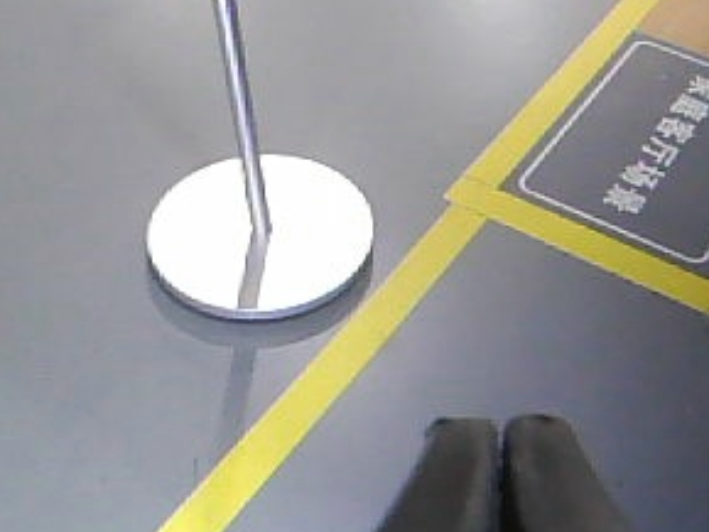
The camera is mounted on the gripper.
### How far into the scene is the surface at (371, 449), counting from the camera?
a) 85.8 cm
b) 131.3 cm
b) 131.3 cm

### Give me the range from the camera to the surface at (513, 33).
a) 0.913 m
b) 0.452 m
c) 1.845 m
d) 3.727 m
c) 1.845 m

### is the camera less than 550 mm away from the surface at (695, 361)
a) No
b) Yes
a) No

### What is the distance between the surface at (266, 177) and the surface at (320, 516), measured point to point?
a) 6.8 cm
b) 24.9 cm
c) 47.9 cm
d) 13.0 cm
c) 47.9 cm

